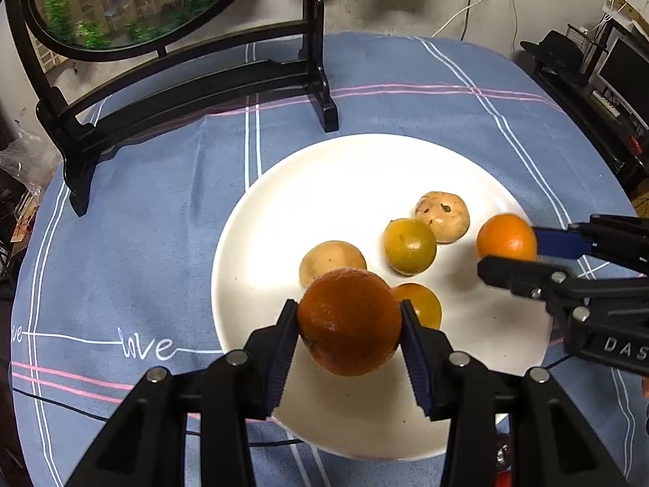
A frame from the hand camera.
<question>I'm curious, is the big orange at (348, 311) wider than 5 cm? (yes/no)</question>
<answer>no</answer>
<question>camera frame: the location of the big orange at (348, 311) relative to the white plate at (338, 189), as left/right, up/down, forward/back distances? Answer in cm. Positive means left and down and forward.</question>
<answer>-0.8, +6.5, -14.0</answer>
